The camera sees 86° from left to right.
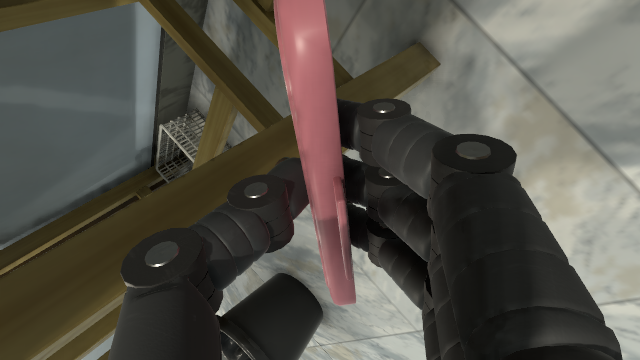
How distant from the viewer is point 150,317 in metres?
0.07

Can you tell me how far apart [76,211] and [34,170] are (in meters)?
0.26

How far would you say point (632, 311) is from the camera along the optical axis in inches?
20.51

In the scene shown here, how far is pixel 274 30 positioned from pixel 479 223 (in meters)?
0.39

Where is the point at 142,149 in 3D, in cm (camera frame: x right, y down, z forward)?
(-54.8, -9.4, 106.1)

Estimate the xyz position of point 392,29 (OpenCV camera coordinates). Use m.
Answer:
(0.110, -0.229, 0.523)

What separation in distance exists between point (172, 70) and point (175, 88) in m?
0.08

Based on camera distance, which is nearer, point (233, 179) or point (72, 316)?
point (72, 316)

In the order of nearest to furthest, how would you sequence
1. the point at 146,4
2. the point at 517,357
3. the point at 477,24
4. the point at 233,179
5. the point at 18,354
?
the point at 517,357 < the point at 18,354 < the point at 233,179 < the point at 477,24 < the point at 146,4

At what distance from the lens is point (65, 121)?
2.393 ft

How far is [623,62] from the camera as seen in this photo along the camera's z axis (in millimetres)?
381

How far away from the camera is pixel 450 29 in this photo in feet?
1.55

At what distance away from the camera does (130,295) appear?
0.269 feet

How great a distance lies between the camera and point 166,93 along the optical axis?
2.947ft

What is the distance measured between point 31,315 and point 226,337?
1.13 m

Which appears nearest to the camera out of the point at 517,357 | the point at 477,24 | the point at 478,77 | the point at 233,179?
the point at 517,357

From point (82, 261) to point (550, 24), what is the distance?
0.51 m

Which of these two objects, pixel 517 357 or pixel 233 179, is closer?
pixel 517 357

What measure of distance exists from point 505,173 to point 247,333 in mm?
1074

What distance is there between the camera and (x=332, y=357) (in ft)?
4.46

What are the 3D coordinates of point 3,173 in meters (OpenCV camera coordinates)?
(-0.661, -0.014, 0.719)

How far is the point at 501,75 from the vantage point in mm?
463

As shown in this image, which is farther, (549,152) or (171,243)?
(549,152)
